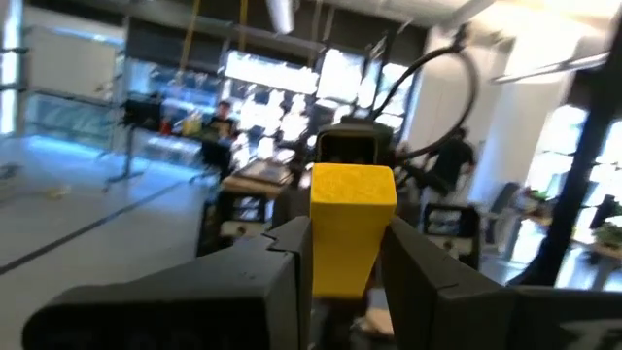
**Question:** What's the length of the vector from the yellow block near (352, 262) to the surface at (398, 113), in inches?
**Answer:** 177.4 inches.

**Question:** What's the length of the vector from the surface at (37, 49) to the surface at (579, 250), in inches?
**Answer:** 260.2 inches.

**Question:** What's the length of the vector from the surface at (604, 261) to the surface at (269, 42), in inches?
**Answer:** 168.6 inches.

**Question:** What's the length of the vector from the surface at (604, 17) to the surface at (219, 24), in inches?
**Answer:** 172.0 inches.

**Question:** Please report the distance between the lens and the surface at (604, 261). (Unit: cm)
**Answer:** 242.7 centimetres.

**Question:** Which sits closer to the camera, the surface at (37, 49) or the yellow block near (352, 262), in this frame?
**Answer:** The yellow block near (352, 262).

